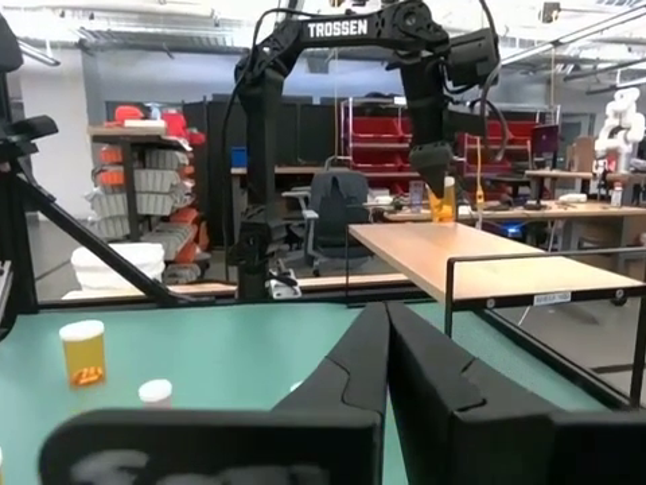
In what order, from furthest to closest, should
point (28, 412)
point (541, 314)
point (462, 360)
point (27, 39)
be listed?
point (27, 39) → point (541, 314) → point (28, 412) → point (462, 360)

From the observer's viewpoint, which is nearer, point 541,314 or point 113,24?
point 541,314

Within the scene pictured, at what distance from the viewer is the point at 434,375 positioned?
0.219 ft

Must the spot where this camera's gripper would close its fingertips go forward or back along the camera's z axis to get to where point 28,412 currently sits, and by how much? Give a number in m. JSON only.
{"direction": "forward", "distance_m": 0.345}

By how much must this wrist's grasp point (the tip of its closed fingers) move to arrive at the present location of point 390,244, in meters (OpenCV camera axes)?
(0.077, -0.016, 0.474)

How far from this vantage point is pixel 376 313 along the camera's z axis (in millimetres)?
97

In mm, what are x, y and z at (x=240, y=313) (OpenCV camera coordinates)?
(-136, 117, 725)

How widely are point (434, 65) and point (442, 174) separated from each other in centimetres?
15.4

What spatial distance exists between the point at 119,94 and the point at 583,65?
197.17 inches

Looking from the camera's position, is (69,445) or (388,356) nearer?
(69,445)

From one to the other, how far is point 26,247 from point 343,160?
140.44 inches

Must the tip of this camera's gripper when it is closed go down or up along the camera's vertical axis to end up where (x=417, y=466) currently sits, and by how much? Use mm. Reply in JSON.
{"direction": "down", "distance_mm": 20}

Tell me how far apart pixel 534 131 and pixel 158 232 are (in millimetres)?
3543

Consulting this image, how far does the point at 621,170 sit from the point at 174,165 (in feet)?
10.28

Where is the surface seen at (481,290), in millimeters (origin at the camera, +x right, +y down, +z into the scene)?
(139, 42, 373)

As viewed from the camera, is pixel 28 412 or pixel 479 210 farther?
pixel 479 210

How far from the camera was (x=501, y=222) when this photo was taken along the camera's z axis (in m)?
2.82

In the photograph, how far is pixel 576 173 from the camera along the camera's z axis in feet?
11.07

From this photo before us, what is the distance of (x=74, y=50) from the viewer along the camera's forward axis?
4.43 m

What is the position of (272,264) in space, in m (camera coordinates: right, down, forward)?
(-0.088, 0.039, 0.772)

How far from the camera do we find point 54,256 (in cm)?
345.2

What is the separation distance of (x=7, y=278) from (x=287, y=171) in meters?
3.63

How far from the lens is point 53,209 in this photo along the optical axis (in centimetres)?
67.2

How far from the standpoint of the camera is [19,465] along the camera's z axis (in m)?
0.38

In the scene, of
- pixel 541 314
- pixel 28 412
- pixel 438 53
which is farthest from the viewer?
pixel 541 314

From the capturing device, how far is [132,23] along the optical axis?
174.72 inches

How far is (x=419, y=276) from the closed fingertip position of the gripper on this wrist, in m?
0.33
